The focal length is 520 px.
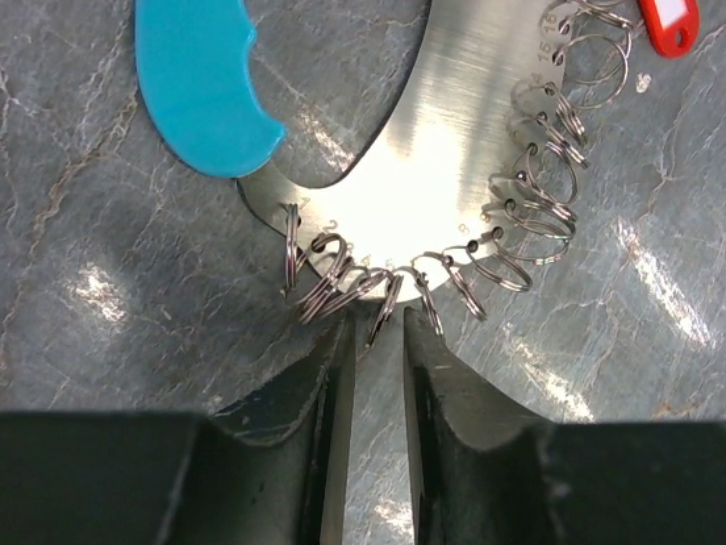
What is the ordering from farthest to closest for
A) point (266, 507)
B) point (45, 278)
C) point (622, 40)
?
point (622, 40) > point (45, 278) > point (266, 507)

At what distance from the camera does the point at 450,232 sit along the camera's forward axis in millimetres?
157

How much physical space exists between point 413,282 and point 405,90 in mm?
56

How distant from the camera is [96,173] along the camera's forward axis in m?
0.125

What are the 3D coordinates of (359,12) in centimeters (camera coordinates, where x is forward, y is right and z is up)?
(13.7, -0.1, 7.0)

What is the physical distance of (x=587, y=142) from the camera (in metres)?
0.169

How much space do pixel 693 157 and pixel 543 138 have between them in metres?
0.070

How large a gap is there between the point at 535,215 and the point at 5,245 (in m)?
0.148

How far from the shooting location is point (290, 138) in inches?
5.42

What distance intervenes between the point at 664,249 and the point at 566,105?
0.071 metres

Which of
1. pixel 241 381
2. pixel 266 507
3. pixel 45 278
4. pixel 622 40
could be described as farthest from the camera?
pixel 622 40

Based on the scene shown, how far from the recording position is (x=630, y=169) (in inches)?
6.98

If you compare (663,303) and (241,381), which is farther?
(663,303)

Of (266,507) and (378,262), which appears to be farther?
(378,262)

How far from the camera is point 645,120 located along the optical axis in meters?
0.176

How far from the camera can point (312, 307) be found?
147 millimetres

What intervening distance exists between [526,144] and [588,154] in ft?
0.085

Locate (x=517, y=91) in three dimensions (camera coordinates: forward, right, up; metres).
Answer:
(0.156, 0.048, 0.056)

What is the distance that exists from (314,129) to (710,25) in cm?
15.3

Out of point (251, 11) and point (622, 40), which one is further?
point (622, 40)

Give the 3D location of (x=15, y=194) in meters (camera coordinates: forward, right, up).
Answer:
(0.120, -0.080, 0.018)

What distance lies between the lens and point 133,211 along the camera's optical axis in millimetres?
129

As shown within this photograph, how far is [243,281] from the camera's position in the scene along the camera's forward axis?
14.1 cm
